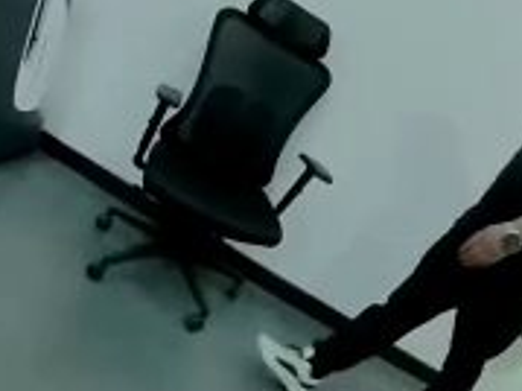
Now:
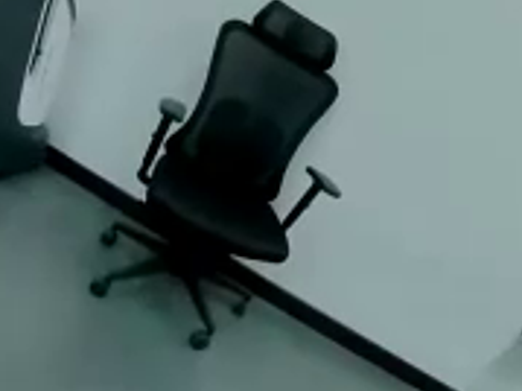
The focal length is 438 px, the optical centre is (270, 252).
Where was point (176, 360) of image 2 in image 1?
[170, 343]
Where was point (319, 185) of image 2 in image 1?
[312, 170]
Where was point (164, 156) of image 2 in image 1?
[160, 141]
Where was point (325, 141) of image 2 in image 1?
[318, 127]
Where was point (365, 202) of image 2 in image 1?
[357, 187]
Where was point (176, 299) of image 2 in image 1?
[170, 282]
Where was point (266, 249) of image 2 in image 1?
[259, 233]
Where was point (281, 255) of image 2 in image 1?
[274, 238]
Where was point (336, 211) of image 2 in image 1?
[328, 196]
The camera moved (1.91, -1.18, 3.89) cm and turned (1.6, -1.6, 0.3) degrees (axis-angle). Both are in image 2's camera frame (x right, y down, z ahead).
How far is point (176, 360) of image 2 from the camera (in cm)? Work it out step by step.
Match in image 1: (170, 343)
Lens distortion: small
Without the rotation = (170, 343) rotated by (-1.6, 1.6, -0.3) degrees = (183, 356)
Shift in x = 183 - 176 = 7 px, too small to triangulate
Depth ≈ 143.7 cm
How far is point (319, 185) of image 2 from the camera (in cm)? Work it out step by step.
Match in image 1: (312, 170)
Lens distortion: small
Without the rotation = (312, 170) rotated by (-1.6, 1.6, -0.3) degrees = (324, 182)
Shift in x = 324 - 319 = 5 px, too small to triangulate
Depth ≈ 156.1 cm
